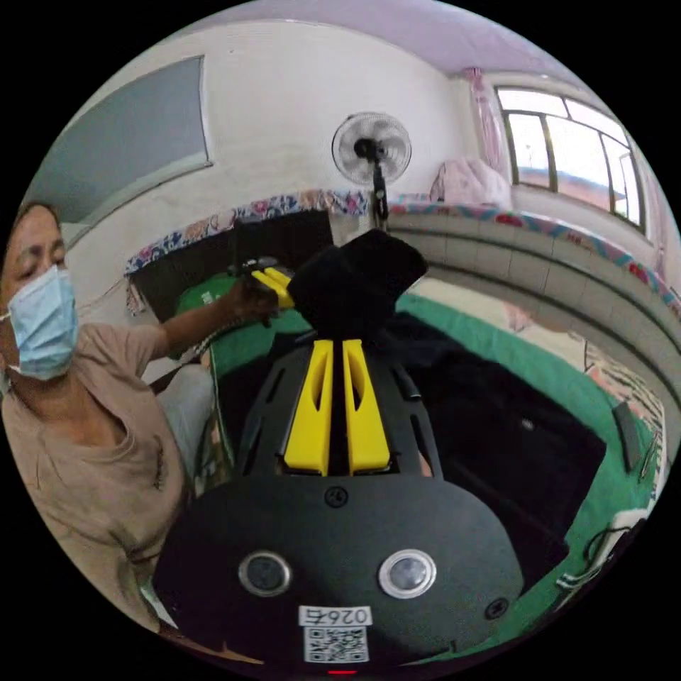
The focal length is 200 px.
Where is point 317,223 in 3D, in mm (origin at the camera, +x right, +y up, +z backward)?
(-183, 867, -1266)

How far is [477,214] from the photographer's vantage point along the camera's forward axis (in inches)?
35.03

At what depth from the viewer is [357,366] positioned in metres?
0.098

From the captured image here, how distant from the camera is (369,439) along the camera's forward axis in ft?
0.215

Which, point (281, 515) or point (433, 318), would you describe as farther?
point (433, 318)

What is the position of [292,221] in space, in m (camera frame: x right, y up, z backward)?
(-0.339, 0.831, -1.169)

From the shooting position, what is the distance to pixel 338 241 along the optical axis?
148.1 cm

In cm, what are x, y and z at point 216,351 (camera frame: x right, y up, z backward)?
(-49.3, -2.3, -68.5)

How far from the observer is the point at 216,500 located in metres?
0.040

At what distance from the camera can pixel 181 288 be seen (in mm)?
1001

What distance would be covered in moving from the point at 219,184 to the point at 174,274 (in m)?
0.653

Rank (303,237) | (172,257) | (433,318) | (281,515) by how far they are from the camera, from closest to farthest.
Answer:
(281,515), (433,318), (172,257), (303,237)

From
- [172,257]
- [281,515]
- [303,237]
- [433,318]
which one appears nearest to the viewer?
[281,515]

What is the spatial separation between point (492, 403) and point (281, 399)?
0.384 m

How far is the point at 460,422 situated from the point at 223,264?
1408 mm

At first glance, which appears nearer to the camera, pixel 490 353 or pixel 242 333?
pixel 490 353

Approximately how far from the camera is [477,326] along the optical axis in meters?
0.528

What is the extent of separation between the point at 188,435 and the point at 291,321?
0.530m

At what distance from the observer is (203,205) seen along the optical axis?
35.70 inches

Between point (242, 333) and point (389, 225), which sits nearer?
point (242, 333)

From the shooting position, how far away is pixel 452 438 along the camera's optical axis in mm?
268
